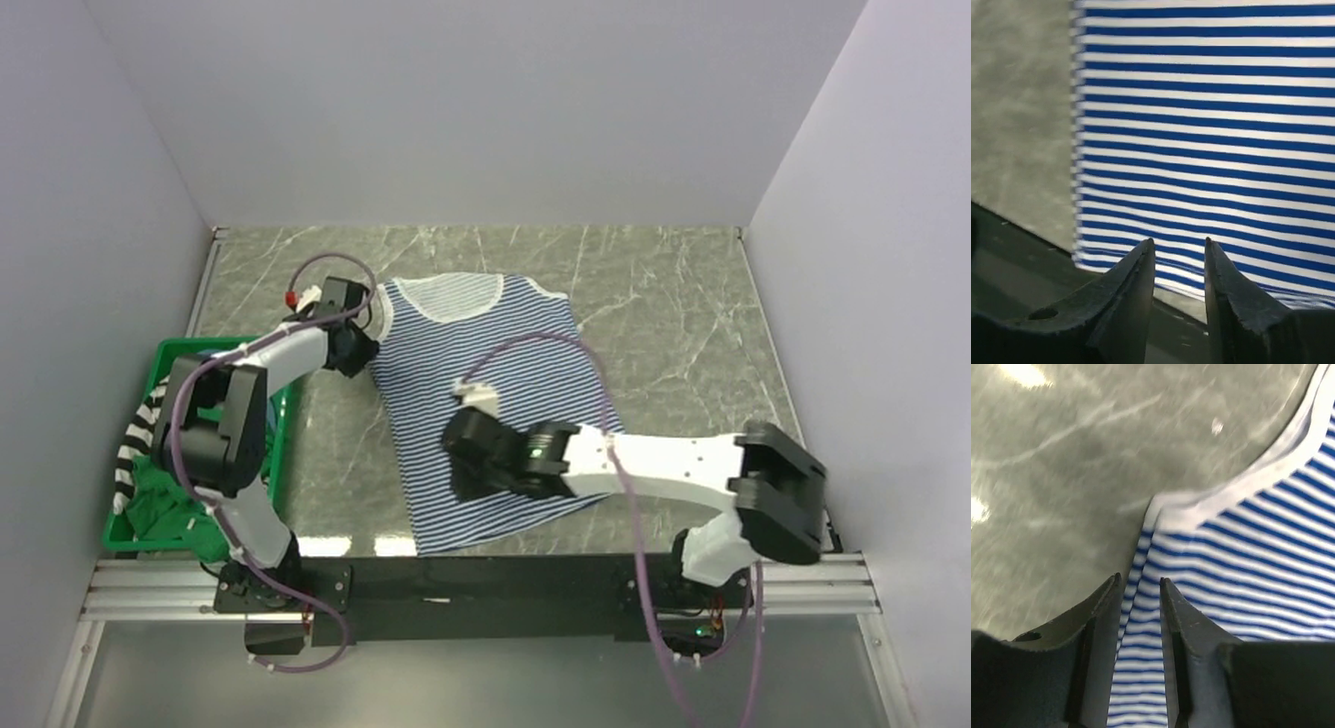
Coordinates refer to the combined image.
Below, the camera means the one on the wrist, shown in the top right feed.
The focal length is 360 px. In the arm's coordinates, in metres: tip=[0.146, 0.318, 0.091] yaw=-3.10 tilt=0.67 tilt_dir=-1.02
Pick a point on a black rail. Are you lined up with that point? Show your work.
Black rail: pixel (1175, 355)
Where the gripper would land, going straight down: (1230, 199)
Offset right in the picture ≈ -0.037 m
Offset up in the picture ≈ -0.126 m
Picture right, in the arm's axes = (cos(yaw), sin(yaw)) = (cos(-3.10), sin(-3.10)) = (-0.999, -0.042)
Picture up, in the arm's axes = (-sin(yaw), cos(yaw)) = (0.042, -0.999)
Move = offset right × picture right + offset up × picture up = -0.037 × (-0.999, -0.042) + (-0.126) × (0.042, -0.999) = (0.032, 0.127) m
Goal = tip + move = (0.146, 0.318) + (0.032, 0.127) = (0.178, 0.445) m
Distance to move = √(0.032² + 0.127²) = 0.131 m
Lined up (within 0.02 m)? 0.131 ≥ 0.02, so no
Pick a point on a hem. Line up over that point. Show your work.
Hem: pixel (1294, 297)
Where the gripper would land, going straight down: (1230, 199)
Offset right in the picture ≈ 0.043 m
Offset up in the picture ≈ -0.061 m
Picture right, in the arm's axes = (cos(yaw), sin(yaw)) = (cos(-3.10), sin(-3.10)) = (-0.999, -0.042)
Picture up, in the arm's axes = (-sin(yaw), cos(yaw)) = (0.042, -0.999)
Move = offset right × picture right + offset up × picture up = 0.043 × (-0.999, -0.042) + (-0.061) × (0.042, -0.999) = (-0.046, 0.059) m
Goal = tip + move = (0.146, 0.318) + (-0.046, 0.059) = (0.100, 0.377) m
Distance to move = √((-0.046)² + 0.059²) = 0.075 m
Lined up to begin with (within 0.02 m)? 0.075 ≥ 0.02, so no
